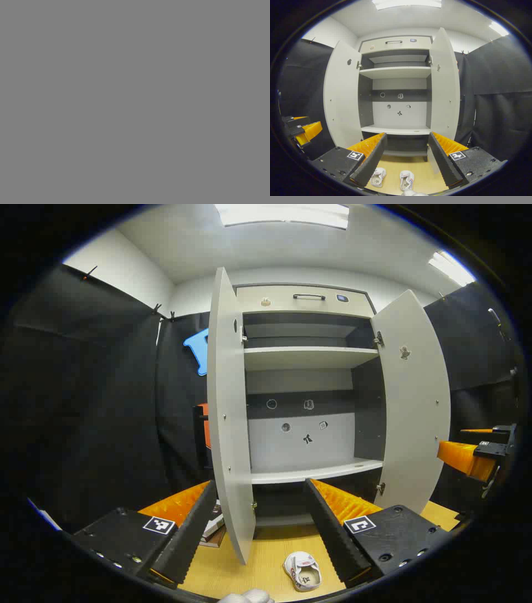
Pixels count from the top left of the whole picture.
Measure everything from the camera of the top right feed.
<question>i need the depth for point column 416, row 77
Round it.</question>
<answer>0.72 m</answer>
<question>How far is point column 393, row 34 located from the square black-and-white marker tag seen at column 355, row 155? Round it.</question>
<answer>0.74 m</answer>
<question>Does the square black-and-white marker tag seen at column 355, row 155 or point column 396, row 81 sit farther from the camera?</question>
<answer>point column 396, row 81</answer>
